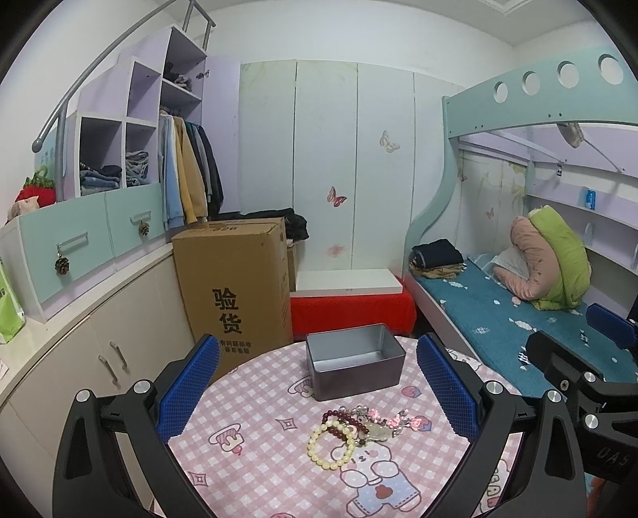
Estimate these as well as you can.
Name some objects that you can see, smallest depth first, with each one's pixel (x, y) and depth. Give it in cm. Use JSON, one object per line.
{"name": "gray metal box", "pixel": [347, 362], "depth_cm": 42.3}
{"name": "brown cardboard box", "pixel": [233, 275], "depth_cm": 93.1}
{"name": "white rectangular board", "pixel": [266, 114], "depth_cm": 134.3}
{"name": "brown cardboard box", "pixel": [292, 259], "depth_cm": 134.9}
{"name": "white rectangular board", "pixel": [325, 125], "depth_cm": 138.7}
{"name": "folded dark clothes", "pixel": [440, 253], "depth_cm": 144.8}
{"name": "white rectangular board", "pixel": [384, 177], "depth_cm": 151.3}
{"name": "white rectangular board", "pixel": [373, 281], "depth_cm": 151.5}

